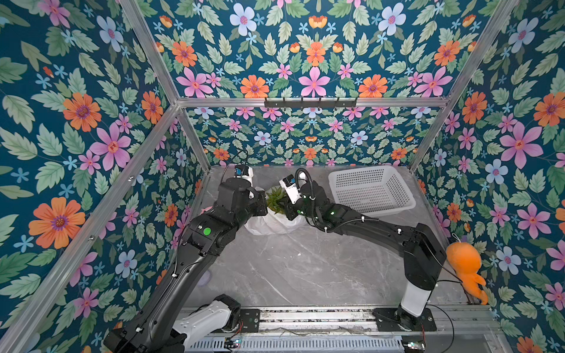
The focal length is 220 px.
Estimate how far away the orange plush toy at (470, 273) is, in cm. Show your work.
Edge pixels: (459, 280), (480, 266)
Physical size ≈ 9.1 cm
Size in pixels = √((480 − 459)² + (280 − 266)²) = 25 px
Depth = focal length × physical size ÷ size in pixels = 220 × 9.1 ÷ 25 = 80.1 cm
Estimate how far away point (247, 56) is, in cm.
81.8
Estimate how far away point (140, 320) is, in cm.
37.6
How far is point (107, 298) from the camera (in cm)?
63.9
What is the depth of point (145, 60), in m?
0.788
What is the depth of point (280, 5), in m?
0.694
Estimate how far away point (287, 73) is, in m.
0.865
